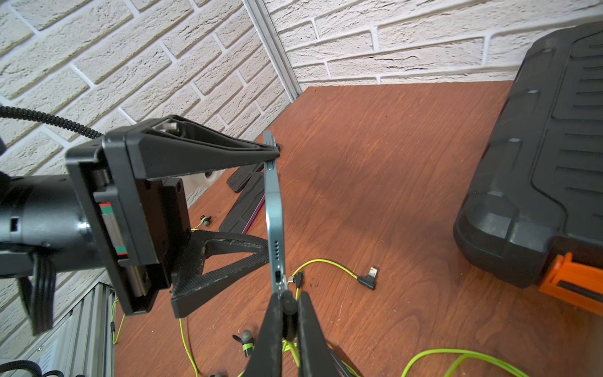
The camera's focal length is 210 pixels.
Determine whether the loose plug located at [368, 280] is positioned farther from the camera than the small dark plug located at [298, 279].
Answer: no
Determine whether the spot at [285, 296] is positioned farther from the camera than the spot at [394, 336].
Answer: no
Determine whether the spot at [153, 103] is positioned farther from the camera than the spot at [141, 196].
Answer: yes
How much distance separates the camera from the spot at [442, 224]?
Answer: Roughly 235 mm from the viewpoint.
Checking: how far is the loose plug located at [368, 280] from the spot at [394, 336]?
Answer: approx 50 mm
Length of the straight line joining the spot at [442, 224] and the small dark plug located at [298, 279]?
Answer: Roughly 177 mm in a straight line.
